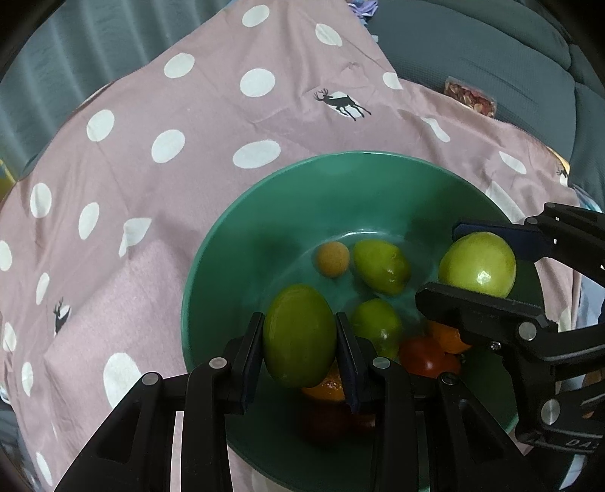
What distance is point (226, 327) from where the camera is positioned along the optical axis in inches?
5.33

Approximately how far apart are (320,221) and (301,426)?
0.149m

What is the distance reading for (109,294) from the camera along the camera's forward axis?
0.603 feet

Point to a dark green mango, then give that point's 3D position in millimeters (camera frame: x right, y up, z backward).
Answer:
[298, 334], at (-1, -31, -93)

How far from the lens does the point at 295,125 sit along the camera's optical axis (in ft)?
1.074

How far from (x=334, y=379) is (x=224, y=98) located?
0.456 m

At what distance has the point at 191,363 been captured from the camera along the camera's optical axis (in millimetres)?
92

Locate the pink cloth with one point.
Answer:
[170,144]

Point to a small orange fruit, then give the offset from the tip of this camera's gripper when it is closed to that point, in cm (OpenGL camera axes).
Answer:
(333, 259), offset (2.5, 3.4, -4.8)

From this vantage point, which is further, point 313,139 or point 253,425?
point 313,139

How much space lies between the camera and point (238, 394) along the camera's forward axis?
6.6cm

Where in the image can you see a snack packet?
(471, 96)

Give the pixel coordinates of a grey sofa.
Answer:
(491,56)

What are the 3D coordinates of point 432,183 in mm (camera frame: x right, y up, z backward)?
(97, 55, -146)

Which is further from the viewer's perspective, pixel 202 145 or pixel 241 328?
pixel 202 145

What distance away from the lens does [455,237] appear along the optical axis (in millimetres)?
106

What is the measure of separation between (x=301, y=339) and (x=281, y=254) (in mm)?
99

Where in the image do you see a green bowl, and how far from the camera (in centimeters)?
(264,211), 15.7 centimeters

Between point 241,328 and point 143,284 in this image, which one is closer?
point 241,328

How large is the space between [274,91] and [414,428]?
18.45 inches

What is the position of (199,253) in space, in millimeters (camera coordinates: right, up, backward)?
(-58, 3, -125)

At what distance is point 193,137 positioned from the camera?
33.4 centimetres

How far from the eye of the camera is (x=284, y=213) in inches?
6.63
